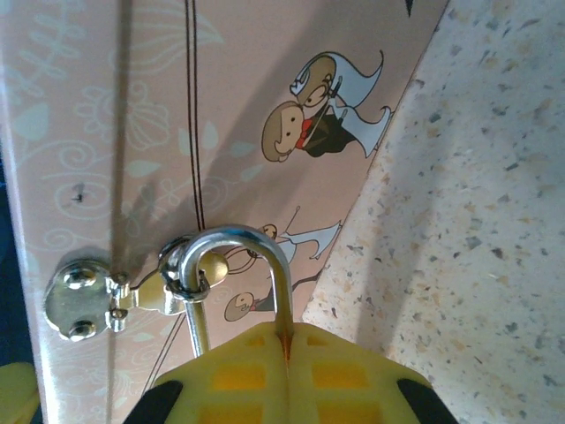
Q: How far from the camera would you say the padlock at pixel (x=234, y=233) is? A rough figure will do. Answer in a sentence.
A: It's roughly 79 mm from the lens.
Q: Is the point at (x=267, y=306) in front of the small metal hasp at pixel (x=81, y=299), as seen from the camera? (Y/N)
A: N
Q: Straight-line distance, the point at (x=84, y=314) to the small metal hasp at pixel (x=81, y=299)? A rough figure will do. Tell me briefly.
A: Roughly 5 mm.
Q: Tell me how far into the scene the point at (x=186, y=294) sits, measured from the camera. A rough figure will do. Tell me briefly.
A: About 82 mm.
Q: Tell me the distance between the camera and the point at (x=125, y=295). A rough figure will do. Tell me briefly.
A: 80 mm or so.
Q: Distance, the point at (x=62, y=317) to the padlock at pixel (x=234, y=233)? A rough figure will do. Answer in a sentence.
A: I get 42 mm.
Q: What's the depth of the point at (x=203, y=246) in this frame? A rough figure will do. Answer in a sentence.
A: I'd estimate 78 mm.
